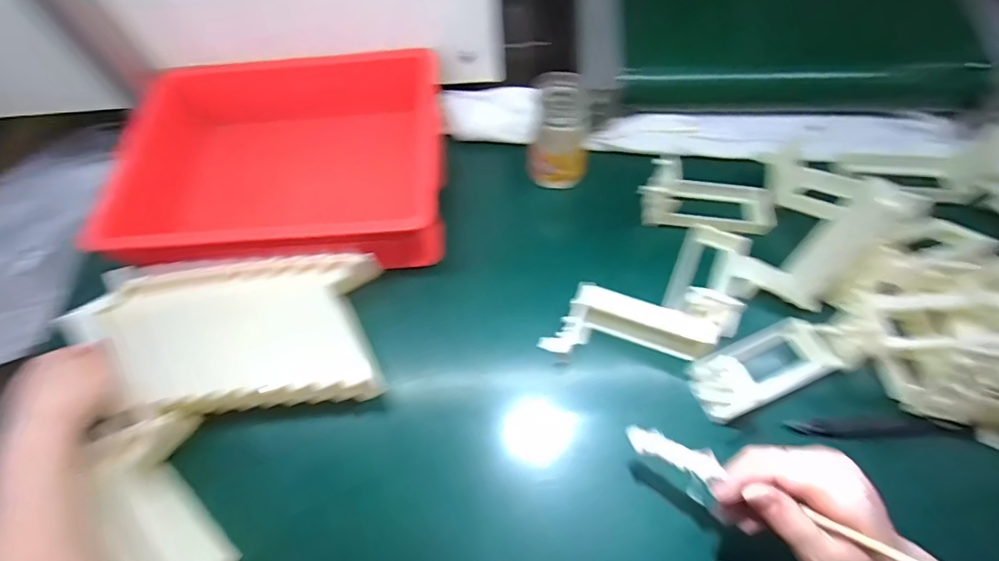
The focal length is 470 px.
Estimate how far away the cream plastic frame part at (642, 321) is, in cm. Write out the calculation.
Edges: (538, 346), (745, 307)
True size ~ 20.0 cm
Size in the image = sqrt((745 - 538)**2 + (346 - 307)**2) = 211 px
Depth = focal length * true size / size in the image = 470 * 20.0 / 211 = 44.5 cm
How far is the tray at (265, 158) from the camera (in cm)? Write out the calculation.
Edges: (81, 237), (446, 237)
True size ~ 41.9 cm
Size in the image = 446 - 81 = 365 px
Depth = focal length * true size / size in the image = 470 * 41.9 / 365 = 54.0 cm
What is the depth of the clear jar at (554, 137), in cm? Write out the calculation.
Edges: (559, 71), (556, 189)
True size ~ 13.4 cm
Size in the image = sqrt((559 - 556)**2 + (189 - 71)**2) = 118 px
Depth = focal length * true size / size in the image = 470 * 13.4 / 118 = 53.4 cm
